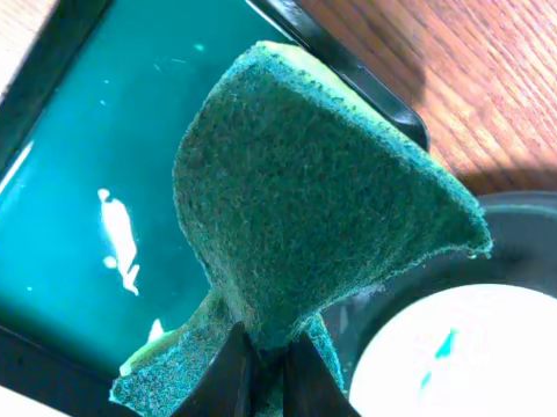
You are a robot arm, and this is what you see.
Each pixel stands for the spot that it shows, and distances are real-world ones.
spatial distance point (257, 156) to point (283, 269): 0.025 m.
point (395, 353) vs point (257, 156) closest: Point (257, 156).
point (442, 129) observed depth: 0.247 m.
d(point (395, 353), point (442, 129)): 0.171 m.
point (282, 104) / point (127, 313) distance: 0.223 m.
